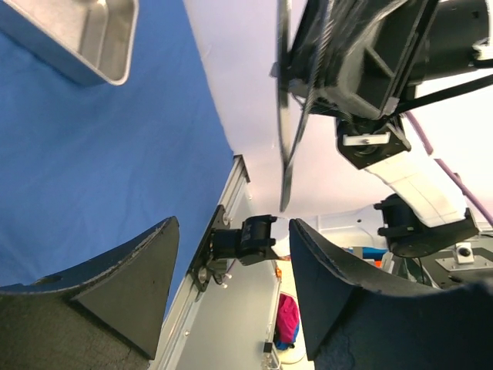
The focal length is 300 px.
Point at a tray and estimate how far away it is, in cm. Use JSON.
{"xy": [82, 38], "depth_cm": 35.4}
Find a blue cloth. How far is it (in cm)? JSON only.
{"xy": [103, 161], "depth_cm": 37.6}
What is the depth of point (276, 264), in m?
1.132
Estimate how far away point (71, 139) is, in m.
0.333
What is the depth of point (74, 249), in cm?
32.5
